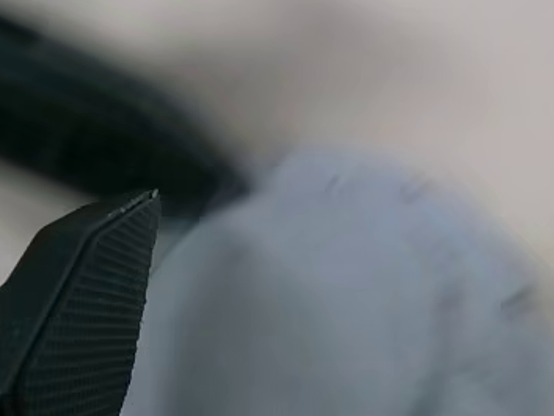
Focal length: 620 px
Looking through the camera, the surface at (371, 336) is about 0.131 m away.
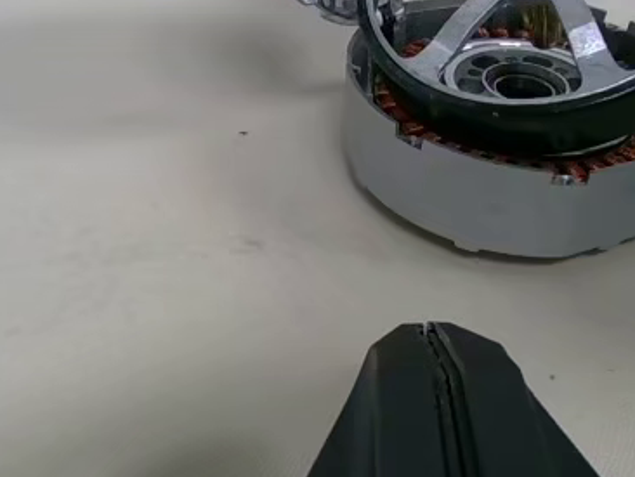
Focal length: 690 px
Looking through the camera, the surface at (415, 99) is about 0.155 m away.
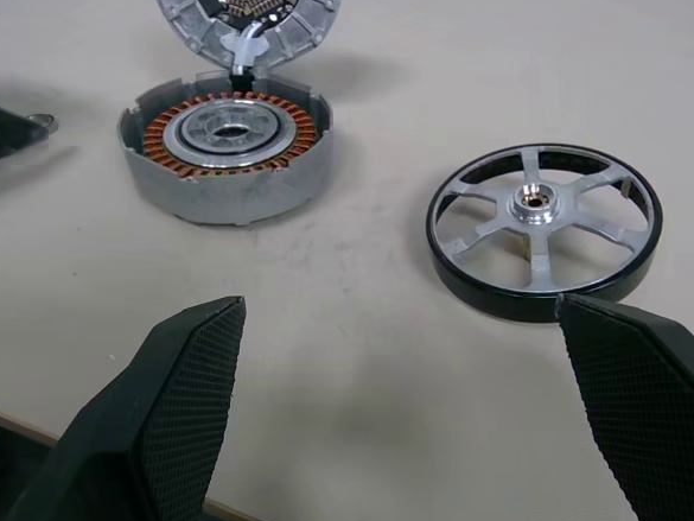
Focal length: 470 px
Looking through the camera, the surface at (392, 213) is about 0.210 m away.
